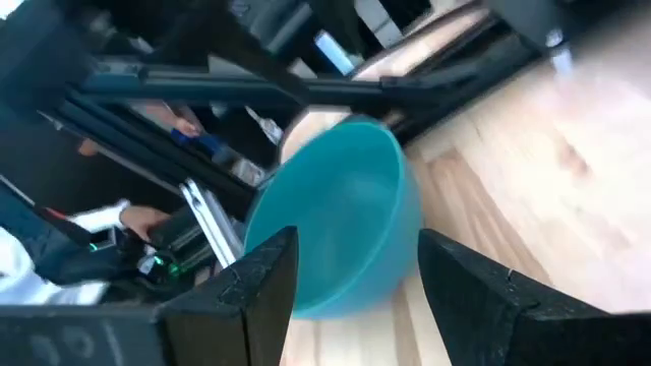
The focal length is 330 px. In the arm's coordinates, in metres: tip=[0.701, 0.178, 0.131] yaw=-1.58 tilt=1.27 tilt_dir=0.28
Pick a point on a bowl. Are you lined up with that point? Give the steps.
Bowl: pixel (336, 229)
Spot straight below the gripper: (499, 337)
Error right in the picture ≈ -0.097 m
Error up in the picture ≈ 0.111 m
Picture right, in the arm's axes = (cos(yaw), sin(yaw)) = (cos(-1.58), sin(-1.58)) = (-0.009, -1.000)
Picture up, in the arm's axes = (-sin(yaw), cos(yaw)) = (1.000, -0.009)
Move = error right × picture right + error up × picture up = -0.097 × (-0.009, -1.000) + 0.111 × (1.000, -0.009) = (0.112, 0.096) m
New position = tip + move = (0.701, 0.178) + (0.112, 0.096) = (0.813, 0.274) m
Length of the move = √(0.112² + 0.096²) = 0.148 m
Lined up (within 0.02 m)? 0.148 ≥ 0.02, so no
